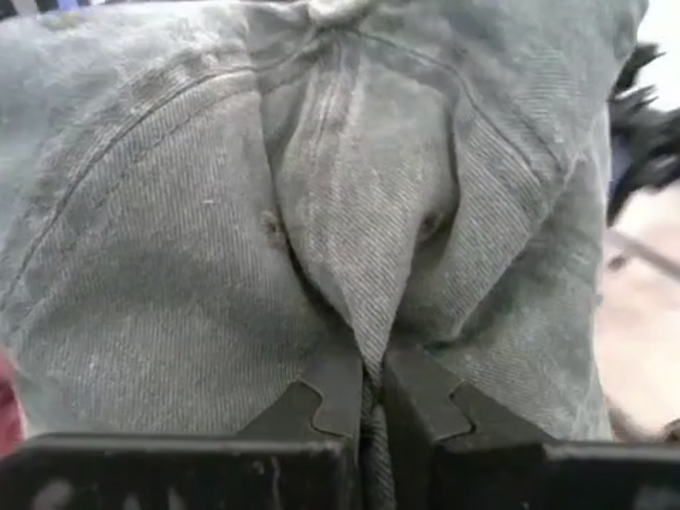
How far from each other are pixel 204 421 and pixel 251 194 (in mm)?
50

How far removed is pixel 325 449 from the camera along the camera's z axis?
3.4 cm

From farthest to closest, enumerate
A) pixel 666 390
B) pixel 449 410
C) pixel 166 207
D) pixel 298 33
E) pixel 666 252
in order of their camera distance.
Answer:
pixel 666 252
pixel 666 390
pixel 298 33
pixel 166 207
pixel 449 410

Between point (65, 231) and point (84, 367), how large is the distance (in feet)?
0.10

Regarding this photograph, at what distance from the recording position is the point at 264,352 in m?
0.10

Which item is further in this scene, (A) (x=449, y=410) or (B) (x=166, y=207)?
(B) (x=166, y=207)

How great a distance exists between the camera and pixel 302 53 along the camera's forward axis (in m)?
0.12

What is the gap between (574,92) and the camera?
0.341ft

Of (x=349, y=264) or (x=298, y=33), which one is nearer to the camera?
(x=349, y=264)

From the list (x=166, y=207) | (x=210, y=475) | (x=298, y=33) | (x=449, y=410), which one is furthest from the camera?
(x=298, y=33)

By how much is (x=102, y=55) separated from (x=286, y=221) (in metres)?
0.05

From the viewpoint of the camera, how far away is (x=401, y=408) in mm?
70

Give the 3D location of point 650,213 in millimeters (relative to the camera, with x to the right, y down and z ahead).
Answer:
(1445, -195, 2207)

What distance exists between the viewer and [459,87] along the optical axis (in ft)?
0.35

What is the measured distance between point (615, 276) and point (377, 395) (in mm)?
2006

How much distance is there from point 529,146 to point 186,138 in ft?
0.24

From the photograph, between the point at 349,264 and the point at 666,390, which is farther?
the point at 666,390

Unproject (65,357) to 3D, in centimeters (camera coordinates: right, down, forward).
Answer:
(-5.9, 2.2, 9.5)

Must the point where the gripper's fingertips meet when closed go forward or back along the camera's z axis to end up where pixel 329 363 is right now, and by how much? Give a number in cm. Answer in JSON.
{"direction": "back", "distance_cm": 3.2}

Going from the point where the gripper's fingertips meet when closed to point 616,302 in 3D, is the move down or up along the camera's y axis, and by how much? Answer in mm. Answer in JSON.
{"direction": "down", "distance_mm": 148}

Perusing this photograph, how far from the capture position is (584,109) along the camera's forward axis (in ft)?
0.34

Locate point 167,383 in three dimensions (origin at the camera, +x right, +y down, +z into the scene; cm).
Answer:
(-3.6, 2.7, 9.4)

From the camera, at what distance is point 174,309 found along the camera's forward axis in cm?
9.7

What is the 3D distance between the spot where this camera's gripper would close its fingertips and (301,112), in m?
0.06

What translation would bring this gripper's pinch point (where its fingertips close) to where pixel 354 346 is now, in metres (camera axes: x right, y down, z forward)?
(-0.001, -0.003, -0.022)

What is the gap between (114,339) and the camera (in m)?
0.10
